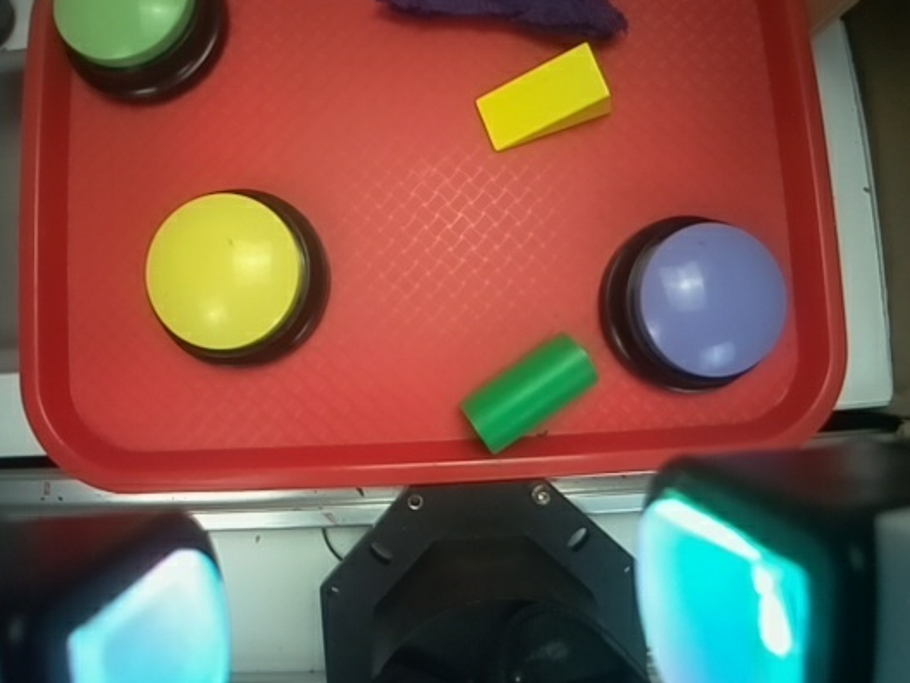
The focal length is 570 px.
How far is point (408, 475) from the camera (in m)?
0.264
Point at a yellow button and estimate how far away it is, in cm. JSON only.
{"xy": [227, 272], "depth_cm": 24.4}
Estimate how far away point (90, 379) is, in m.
0.276
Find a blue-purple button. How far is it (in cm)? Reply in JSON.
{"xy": [707, 300], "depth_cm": 24.4}
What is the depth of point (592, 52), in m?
0.261
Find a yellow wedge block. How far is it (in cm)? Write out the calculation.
Position in the image: (547, 97)
Endpoints: (485, 126), (603, 75)
Apparent span = sqrt((603 - 485)^2 + (126 - 75)^2) = 129 px
Physical span ≈ 6.0 cm
Distance = focal length * physical span / apparent span = 570 * 6.0 / 129 = 26.5 cm
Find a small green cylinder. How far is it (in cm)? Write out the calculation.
Position in the image: (530, 393)
Endpoints: (475, 431), (586, 352)
Apparent span = sqrt((586 - 475)^2 + (431 - 352)^2) = 136 px
Physical span ≈ 6.1 cm
Distance = focal length * physical span / apparent span = 570 * 6.1 / 136 = 25.6 cm
